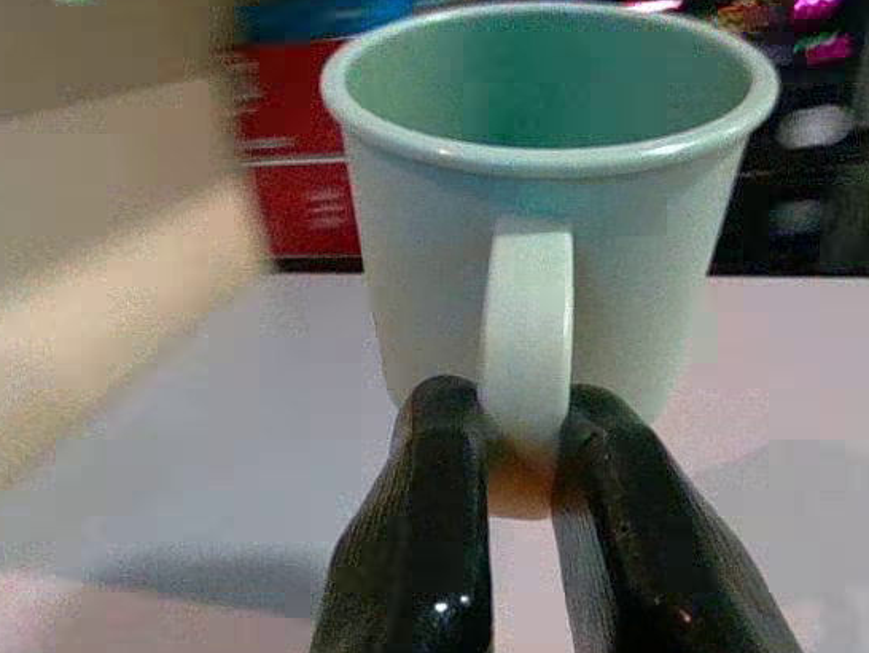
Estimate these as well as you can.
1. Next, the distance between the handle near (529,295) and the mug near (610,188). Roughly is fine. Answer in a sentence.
It comes to 2 cm.
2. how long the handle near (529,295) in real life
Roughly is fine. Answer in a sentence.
My estimate is 3 cm.
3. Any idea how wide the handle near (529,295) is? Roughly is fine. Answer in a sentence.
I'd estimate 1 cm.
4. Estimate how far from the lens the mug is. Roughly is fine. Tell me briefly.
9 cm or so.
